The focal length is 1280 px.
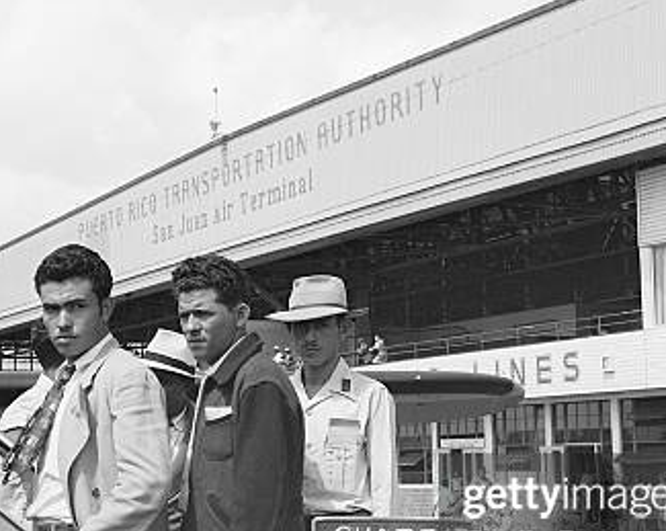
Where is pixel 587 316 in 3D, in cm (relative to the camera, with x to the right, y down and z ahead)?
(598, 121, 3011)

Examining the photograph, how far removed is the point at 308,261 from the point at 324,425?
3046cm

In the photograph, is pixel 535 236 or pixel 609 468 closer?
pixel 609 468

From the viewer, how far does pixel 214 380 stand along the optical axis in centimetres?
350

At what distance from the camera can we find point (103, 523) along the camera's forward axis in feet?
10.3

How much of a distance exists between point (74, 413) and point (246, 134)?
30.0 metres

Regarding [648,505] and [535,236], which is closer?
[648,505]

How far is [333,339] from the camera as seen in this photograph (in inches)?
168

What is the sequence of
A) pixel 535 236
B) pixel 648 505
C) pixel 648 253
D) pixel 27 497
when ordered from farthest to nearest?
1. pixel 535 236
2. pixel 648 253
3. pixel 648 505
4. pixel 27 497

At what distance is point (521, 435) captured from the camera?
91.0 ft

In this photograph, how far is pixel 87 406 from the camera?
3.34 metres

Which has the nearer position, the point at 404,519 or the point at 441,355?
the point at 404,519

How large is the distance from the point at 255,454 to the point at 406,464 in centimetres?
2623

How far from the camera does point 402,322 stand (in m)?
36.1

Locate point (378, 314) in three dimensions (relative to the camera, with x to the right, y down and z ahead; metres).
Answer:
(1.29, 1.42, 36.71)

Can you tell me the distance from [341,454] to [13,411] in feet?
6.71

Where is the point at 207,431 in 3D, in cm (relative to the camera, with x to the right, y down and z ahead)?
(-34, 45, 345)

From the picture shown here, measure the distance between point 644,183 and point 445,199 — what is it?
4.23 m

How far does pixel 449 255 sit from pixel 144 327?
708 inches

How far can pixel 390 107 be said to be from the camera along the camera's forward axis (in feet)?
92.9

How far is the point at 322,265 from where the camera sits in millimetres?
35102

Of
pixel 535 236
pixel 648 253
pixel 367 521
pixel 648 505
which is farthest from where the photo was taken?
pixel 535 236

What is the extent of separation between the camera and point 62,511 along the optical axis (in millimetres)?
3344
